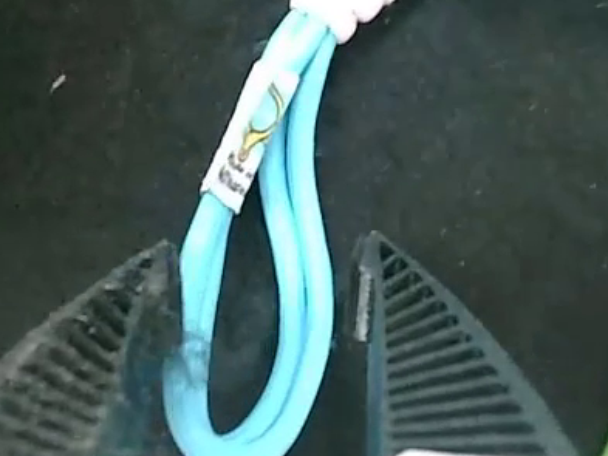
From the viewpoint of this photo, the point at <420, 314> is 11 centimetres away.
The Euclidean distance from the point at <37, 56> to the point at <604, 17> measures 13 centimetres.
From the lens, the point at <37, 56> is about 14 centimetres away.
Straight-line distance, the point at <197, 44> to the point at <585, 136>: 9 centimetres.
